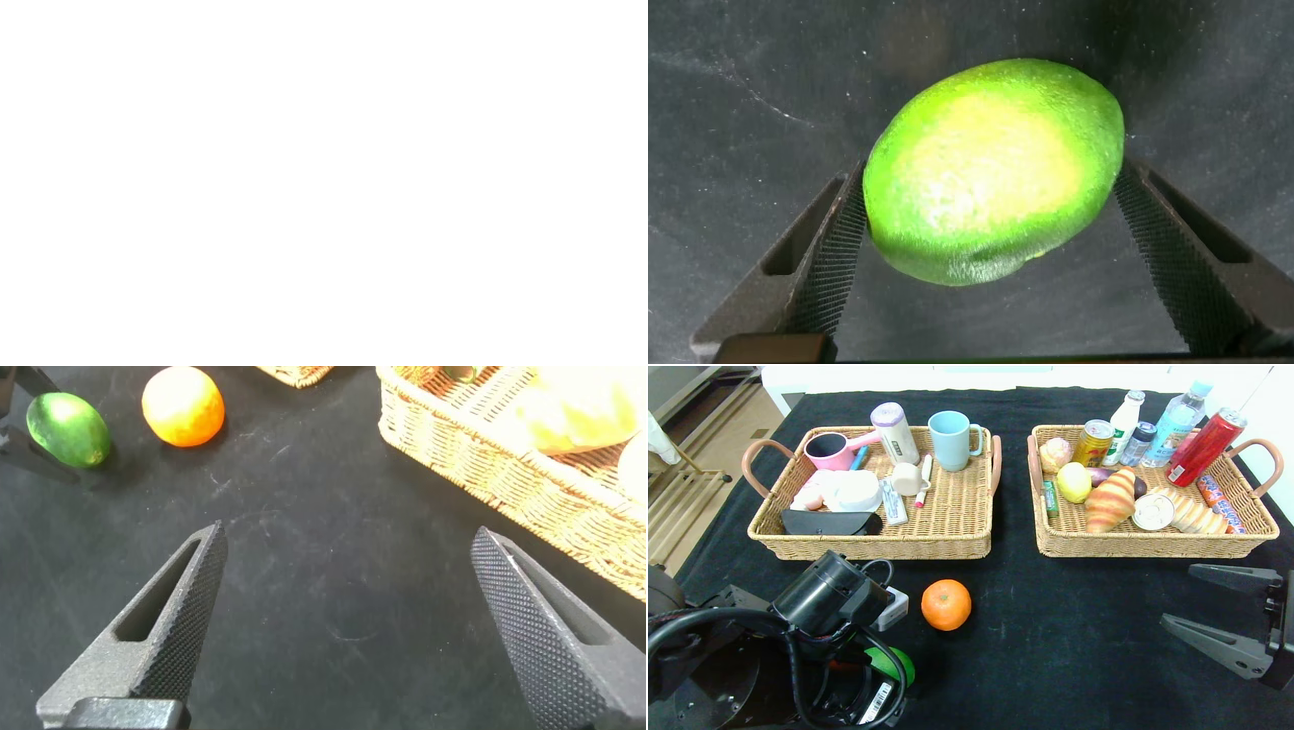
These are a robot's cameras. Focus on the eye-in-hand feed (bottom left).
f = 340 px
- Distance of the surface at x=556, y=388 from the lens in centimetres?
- Approx. 22.2 centimeters.
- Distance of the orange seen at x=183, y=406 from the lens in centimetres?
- Approx. 30.4 centimeters.
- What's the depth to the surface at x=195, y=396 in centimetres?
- Approx. 30.7 centimeters.
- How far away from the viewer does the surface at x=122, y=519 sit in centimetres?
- Approx. 32.6 centimeters.
